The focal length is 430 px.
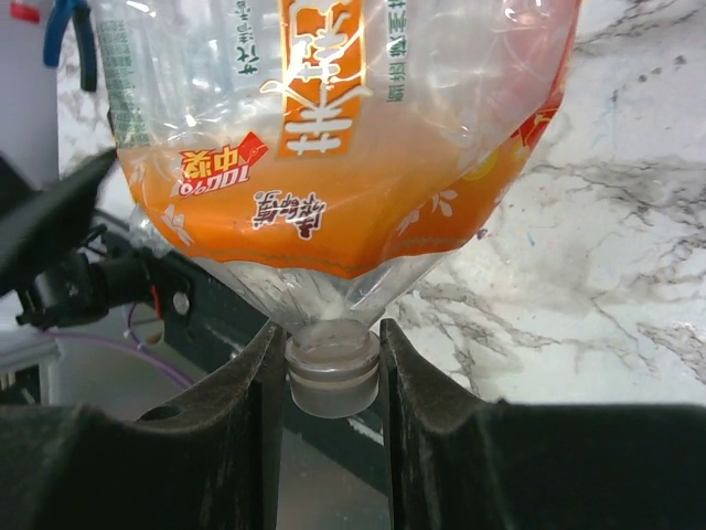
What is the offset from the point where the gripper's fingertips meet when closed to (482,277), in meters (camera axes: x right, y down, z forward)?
(0.104, -0.012, 0.186)

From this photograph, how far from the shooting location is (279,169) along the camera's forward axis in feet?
0.305

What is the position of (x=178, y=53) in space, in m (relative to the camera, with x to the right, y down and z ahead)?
(-0.042, -0.050, 0.100)

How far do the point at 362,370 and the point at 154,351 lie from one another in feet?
1.896

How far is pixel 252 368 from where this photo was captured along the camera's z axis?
97mm

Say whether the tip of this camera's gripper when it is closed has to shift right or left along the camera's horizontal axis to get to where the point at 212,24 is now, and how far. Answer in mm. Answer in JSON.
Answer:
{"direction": "left", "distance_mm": 26}

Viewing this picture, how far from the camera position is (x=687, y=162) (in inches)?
10.00

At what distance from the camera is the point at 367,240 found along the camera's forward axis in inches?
3.61

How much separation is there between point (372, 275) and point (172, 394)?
1.943 ft

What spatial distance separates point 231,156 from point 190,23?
32 mm

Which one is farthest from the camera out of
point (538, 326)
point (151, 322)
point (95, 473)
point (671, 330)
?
point (151, 322)

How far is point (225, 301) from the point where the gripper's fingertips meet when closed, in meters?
0.384

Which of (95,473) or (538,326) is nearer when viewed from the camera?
(95,473)

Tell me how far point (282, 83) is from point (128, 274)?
52.1 centimetres

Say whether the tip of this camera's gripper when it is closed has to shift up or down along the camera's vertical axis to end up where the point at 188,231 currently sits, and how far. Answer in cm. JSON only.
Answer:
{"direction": "up", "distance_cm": 2.8}

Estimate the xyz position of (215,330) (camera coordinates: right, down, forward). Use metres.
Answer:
(-0.170, 0.076, 0.523)

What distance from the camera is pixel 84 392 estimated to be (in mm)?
757

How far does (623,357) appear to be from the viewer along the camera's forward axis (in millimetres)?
292

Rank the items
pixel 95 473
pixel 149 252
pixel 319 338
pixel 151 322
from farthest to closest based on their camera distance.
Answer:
pixel 151 322 > pixel 149 252 > pixel 319 338 > pixel 95 473

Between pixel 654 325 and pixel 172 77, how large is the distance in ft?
1.010

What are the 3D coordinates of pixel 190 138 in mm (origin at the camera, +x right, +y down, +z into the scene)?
(-40, -31, 103)

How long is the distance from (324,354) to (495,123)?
0.225ft

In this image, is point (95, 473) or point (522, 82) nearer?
point (95, 473)

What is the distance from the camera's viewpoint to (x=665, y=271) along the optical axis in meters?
0.270

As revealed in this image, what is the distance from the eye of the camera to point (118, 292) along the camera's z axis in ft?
1.729

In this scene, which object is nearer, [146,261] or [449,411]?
[449,411]

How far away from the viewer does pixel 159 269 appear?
0.553m
